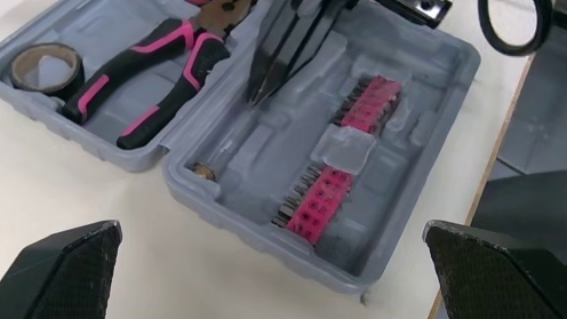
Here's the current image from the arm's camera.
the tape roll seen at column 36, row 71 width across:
1.7in.
